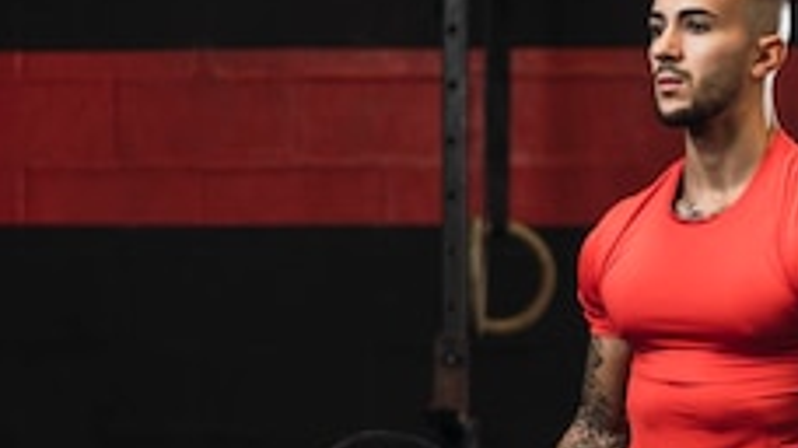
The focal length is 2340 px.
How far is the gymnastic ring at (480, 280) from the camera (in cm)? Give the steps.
Edges: (512, 221), (512, 338)
Physical span ≈ 19.0 cm
Span in the image = 338 - 221 = 117 px
Depth = focal length * physical span / span in the image = 2340 * 19.0 / 117 = 380.0 cm
